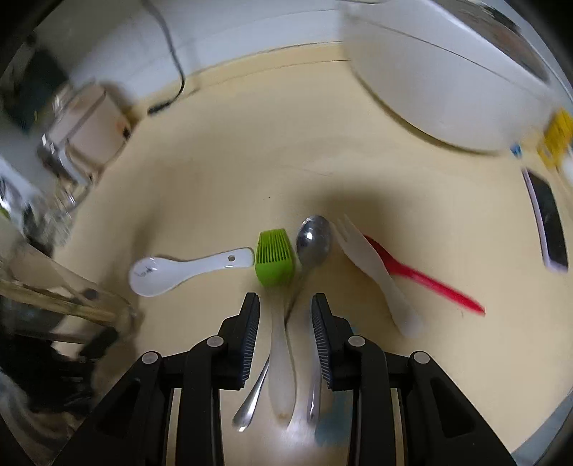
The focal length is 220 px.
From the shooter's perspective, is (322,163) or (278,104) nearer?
(322,163)

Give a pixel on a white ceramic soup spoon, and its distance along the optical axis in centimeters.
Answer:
(186, 269), 19.9 centimeters

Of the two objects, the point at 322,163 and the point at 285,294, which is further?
the point at 322,163

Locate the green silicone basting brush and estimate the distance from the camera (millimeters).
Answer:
[273,256], 175 millimeters

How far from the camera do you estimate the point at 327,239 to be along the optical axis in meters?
0.18

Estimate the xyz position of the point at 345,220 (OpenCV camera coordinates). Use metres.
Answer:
(0.055, -0.022, 0.189)

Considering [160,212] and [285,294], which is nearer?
[285,294]

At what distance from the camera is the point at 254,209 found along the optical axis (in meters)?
0.21

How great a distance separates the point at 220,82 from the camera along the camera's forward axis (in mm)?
370

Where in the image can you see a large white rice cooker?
[447, 89]

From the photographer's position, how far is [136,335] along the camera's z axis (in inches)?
7.51

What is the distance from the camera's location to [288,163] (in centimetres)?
22.9

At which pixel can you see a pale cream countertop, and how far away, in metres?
(250, 172), 0.237 metres

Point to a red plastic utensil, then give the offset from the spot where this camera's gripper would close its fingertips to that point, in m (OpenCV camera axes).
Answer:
(423, 277), offset (0.114, -0.010, 0.025)

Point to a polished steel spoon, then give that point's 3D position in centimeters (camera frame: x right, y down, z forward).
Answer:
(313, 240), at (2.5, -0.4, 18.2)

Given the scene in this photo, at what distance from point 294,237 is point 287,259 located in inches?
1.05

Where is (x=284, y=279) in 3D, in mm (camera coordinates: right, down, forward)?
(1, 28, 179)

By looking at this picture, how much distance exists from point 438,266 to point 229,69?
0.50 meters

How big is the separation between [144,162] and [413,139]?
413 millimetres

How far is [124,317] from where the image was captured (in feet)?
0.59

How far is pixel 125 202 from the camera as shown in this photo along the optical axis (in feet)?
0.93

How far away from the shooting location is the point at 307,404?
0.14 metres

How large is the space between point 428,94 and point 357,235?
168 mm
